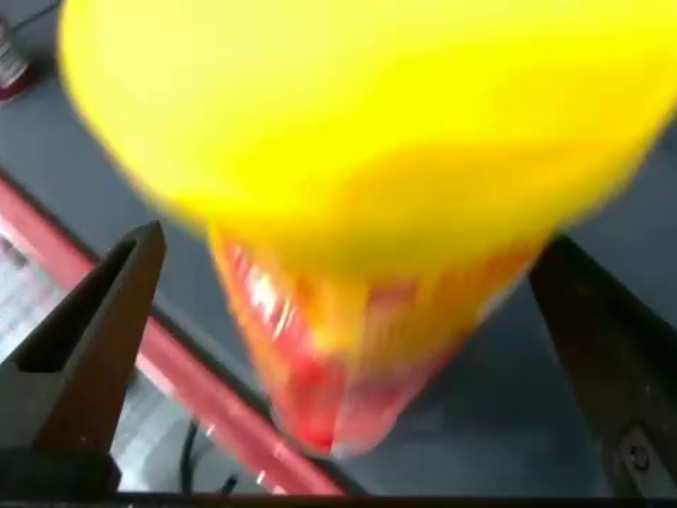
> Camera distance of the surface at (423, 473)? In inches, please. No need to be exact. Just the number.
8
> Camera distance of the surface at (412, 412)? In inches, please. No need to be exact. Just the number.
9
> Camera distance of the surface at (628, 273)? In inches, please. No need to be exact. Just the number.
11
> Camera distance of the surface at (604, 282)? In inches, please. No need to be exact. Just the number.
4
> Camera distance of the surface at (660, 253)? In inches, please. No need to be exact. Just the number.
11
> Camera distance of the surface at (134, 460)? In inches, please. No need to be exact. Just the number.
41
